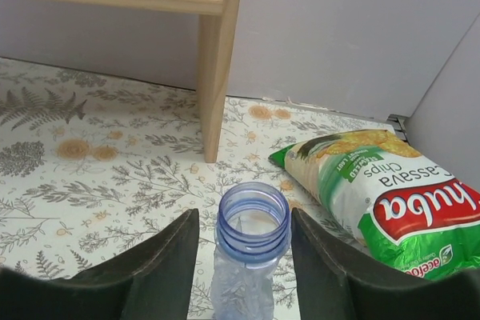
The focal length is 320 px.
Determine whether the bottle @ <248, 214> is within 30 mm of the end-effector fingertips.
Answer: yes
